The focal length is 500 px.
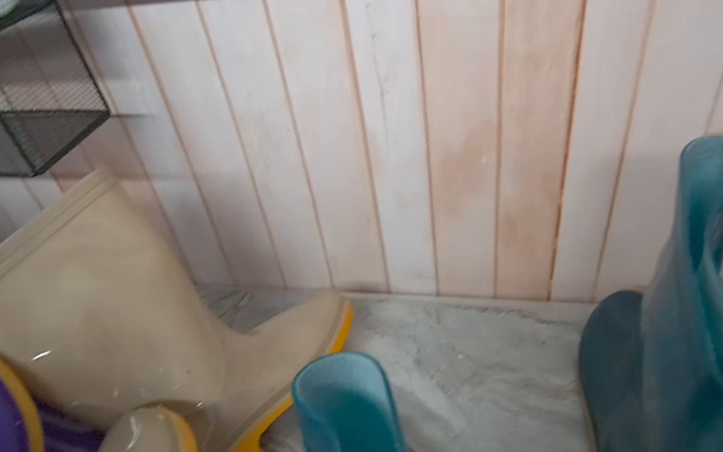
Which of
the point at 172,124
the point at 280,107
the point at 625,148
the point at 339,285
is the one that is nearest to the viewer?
the point at 625,148

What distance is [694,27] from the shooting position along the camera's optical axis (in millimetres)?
399

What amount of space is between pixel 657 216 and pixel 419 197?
24.7cm

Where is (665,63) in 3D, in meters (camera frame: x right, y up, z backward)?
(0.258, 0.127, -0.419)

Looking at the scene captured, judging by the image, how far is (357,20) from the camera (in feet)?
1.590

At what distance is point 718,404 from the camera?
200mm

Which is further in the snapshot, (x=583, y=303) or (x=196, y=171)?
(x=196, y=171)

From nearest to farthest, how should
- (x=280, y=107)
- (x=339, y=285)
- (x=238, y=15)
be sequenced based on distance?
(x=238, y=15), (x=280, y=107), (x=339, y=285)

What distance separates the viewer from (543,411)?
46.8 centimetres

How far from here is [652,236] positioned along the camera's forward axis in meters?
0.506

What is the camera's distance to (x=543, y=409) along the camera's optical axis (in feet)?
1.542

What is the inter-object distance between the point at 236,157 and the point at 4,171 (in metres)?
0.223

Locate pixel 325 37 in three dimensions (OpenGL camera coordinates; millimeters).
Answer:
(-32, 167, -503)

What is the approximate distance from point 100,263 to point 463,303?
1.265 feet

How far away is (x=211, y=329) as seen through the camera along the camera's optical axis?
465 mm

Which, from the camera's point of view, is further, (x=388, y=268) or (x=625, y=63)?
(x=388, y=268)

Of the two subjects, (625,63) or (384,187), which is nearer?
(625,63)

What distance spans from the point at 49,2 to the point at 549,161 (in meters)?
0.480

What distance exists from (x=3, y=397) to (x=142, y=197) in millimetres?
366

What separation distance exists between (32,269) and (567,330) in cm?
50.6

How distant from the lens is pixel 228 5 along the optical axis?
511mm

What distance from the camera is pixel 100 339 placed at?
0.422 meters

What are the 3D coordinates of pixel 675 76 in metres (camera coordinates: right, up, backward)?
(0.268, 0.118, -0.421)
